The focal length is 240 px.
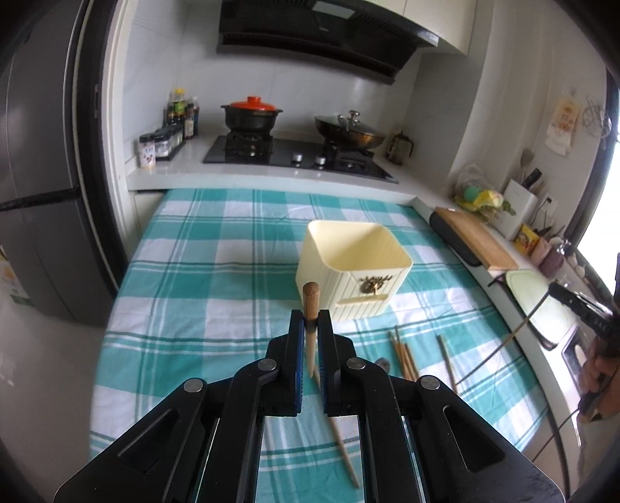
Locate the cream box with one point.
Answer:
(351,271)

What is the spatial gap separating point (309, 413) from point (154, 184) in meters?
0.73

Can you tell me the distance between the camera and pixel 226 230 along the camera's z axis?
0.54 meters

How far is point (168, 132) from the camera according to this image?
2.167ft

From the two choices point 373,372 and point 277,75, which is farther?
point 277,75

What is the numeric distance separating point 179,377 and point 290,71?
126.9 centimetres

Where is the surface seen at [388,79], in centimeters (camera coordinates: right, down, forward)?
(41.5, -91.3, 93.1)

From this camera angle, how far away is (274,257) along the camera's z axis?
507mm

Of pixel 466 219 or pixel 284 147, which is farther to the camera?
pixel 284 147

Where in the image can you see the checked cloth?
(217, 271)

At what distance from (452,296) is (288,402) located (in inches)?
23.13

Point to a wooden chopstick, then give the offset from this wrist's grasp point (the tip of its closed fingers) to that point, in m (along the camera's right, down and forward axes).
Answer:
(311, 300), offset (0.002, -0.012, -0.006)

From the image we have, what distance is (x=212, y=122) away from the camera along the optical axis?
3.305ft

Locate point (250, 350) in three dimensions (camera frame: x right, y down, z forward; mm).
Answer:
(-86, 141, 332)

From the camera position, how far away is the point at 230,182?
67.6 cm

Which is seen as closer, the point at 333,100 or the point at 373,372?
the point at 373,372

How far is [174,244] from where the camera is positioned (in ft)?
1.54

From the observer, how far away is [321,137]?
3.903ft

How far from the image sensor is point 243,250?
501 mm

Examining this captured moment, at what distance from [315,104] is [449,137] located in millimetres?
694
